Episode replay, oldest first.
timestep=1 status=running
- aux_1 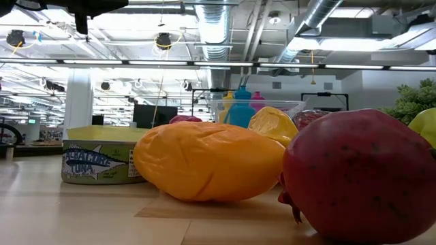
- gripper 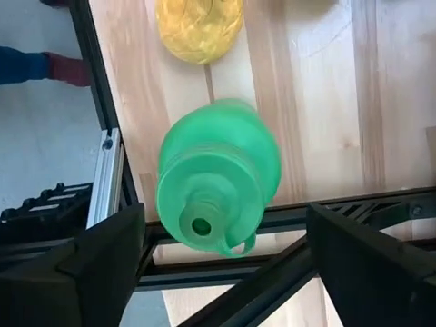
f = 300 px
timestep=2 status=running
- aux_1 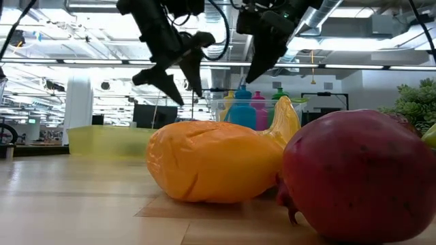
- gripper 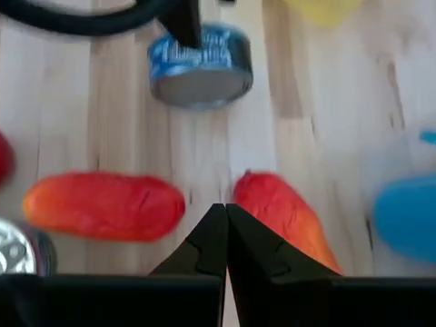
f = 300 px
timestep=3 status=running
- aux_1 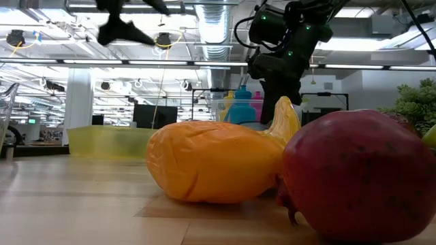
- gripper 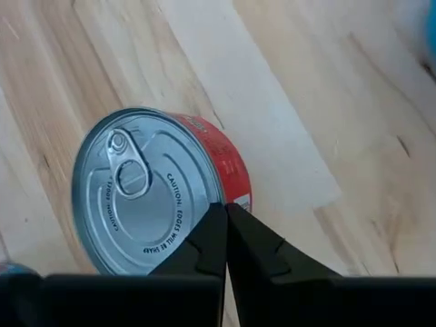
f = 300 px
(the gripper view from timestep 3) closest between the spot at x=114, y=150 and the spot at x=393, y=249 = the spot at x=114, y=150
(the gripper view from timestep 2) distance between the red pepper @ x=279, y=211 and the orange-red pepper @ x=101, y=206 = 0.13 metres
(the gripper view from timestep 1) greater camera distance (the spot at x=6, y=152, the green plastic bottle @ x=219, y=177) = the spot at x=6, y=152
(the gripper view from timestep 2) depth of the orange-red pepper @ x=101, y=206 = 0.21 metres
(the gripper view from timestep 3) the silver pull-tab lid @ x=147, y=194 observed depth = 0.13 metres
